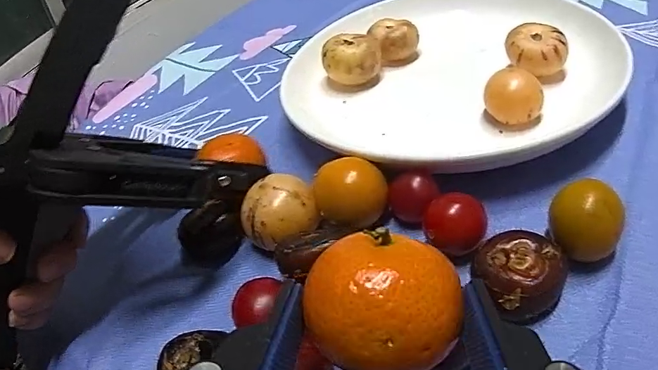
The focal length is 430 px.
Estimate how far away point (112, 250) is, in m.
0.26
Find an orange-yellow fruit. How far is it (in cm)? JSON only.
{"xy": [381, 300], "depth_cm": 10.6}
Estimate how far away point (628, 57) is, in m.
0.24
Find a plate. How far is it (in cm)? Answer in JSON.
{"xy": [424, 113], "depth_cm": 29.0}
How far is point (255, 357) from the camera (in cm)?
8.4
